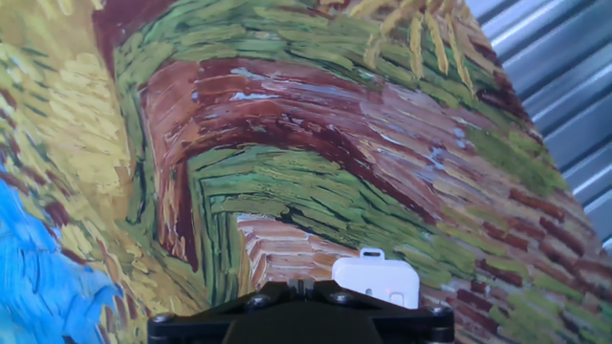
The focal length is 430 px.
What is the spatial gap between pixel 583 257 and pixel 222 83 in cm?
37.0

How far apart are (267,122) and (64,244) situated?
209 mm

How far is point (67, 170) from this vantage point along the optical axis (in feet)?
1.25

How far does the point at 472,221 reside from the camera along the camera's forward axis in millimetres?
399

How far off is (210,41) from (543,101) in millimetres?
306

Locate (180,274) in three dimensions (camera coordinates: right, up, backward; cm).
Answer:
(-11.6, -9.6, -38.9)

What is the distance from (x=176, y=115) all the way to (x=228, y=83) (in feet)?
0.18

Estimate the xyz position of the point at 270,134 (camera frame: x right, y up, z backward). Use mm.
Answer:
(-35, 30, -387)

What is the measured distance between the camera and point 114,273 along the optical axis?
1.268ft

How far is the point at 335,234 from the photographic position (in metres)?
0.39

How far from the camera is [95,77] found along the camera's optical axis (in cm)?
38.0

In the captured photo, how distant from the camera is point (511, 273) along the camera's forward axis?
0.40 m

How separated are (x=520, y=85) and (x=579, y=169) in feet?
0.31

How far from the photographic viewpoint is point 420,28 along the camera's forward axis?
1.281 feet

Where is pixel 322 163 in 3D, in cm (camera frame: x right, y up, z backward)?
(1.2, 0.4, -39.1)

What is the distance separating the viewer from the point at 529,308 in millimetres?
405

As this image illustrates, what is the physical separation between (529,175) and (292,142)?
0.722ft

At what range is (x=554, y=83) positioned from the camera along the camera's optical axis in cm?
39.8
